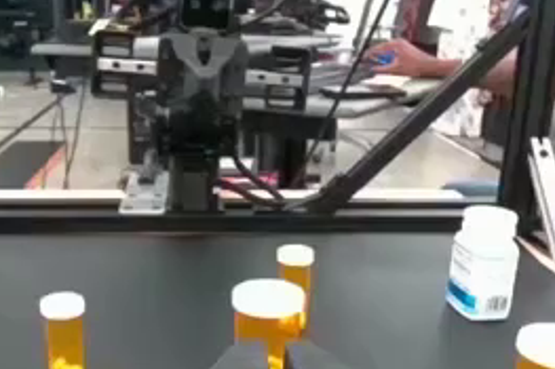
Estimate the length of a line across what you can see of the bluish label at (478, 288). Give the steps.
Real size ≈ 6.1 cm
Endpoints: (473, 320), (486, 245)
Size in the image = √((486 - 473)² + (320 - 245)²) = 76 px
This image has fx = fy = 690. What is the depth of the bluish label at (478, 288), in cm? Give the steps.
Distance from the camera = focal length · real size / size in the image = 690 · 6.1 / 76 = 55.4 cm
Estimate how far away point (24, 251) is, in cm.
68.9
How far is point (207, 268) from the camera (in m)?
0.65
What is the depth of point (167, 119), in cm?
70.2
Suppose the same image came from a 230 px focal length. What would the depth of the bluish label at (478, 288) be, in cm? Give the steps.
Distance from the camera = focal length · real size / size in the image = 230 · 6.1 / 76 = 18.5 cm
